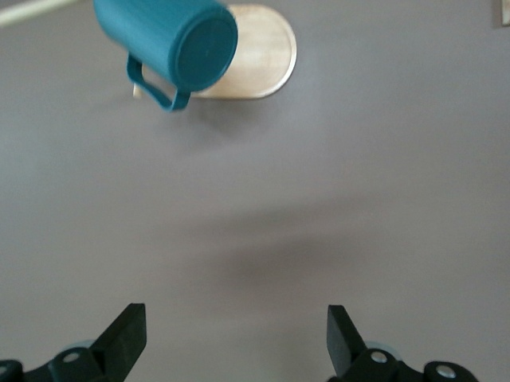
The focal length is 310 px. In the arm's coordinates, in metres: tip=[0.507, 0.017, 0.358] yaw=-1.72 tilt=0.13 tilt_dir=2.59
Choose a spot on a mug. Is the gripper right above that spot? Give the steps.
Mug: pixel (185, 39)
Where the gripper would land: (262, 187)
Offset right in the picture: about -0.046 m
Offset up in the picture: about 0.162 m
Picture right, in the arm's axes = (cos(yaw), sin(yaw)) = (cos(-1.72), sin(-1.72)) = (-0.149, -0.989)
Picture up, in the arm's axes = (-sin(yaw), cos(yaw)) = (0.989, -0.149)
Move = offset right * picture right + offset up * picture up = -0.046 * (-0.149, -0.989) + 0.162 * (0.989, -0.149) = (0.167, 0.021) m
New position = tip + move = (0.507, 0.017) + (0.167, 0.021) = (0.674, 0.038) m
Distance to move = sqrt(0.167^2 + 0.021^2) = 0.168 m
Lined up (within 0.02 m)? 0.168 >= 0.02, so no
